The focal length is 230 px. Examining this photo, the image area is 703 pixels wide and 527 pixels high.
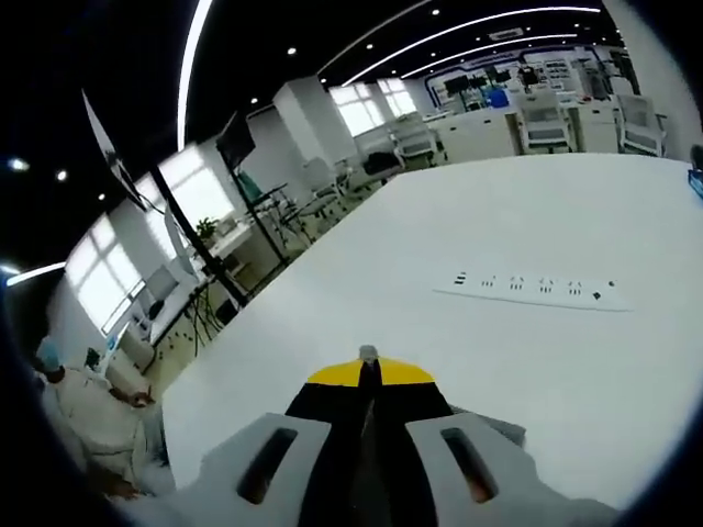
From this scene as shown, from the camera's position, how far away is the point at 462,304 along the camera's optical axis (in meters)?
0.278

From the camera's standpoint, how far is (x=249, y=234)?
74.85 inches

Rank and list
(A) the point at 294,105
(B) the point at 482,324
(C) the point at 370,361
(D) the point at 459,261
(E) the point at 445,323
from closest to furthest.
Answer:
(C) the point at 370,361
(B) the point at 482,324
(E) the point at 445,323
(D) the point at 459,261
(A) the point at 294,105

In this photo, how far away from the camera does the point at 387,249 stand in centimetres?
48.3

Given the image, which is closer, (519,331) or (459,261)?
(519,331)

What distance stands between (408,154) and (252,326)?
8.535ft

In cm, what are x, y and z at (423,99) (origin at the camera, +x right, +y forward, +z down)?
(184.1, 577.2, -481.3)

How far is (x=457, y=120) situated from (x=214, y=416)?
2.767m

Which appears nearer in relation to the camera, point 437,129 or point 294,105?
point 437,129

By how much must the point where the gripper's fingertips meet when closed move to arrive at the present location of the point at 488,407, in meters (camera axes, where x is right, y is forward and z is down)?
(0.104, 0.031, 0.085)

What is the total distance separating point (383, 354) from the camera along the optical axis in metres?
0.272

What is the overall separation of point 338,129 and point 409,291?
14.982ft

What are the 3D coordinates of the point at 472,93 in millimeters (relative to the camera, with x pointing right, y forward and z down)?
(2576, 4023, -3824)

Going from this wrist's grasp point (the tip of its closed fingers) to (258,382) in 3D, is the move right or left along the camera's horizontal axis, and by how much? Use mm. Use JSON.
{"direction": "left", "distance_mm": 182}

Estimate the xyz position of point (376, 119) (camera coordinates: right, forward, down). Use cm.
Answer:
(34.0, 536.3, -361.8)

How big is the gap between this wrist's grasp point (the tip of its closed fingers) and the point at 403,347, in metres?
0.156

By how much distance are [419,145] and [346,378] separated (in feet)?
9.111

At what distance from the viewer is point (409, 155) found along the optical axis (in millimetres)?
2518

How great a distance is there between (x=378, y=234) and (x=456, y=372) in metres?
0.403

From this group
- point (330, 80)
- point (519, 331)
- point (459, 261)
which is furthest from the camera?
point (330, 80)

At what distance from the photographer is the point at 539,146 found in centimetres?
154.7

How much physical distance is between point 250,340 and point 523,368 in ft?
1.540

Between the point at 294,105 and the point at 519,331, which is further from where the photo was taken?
the point at 294,105

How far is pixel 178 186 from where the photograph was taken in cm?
328.3

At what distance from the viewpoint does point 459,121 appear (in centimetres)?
200.9

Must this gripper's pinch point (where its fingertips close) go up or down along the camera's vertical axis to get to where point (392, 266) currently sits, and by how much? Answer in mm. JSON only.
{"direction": "up", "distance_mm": 37}

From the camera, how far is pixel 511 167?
55.1cm
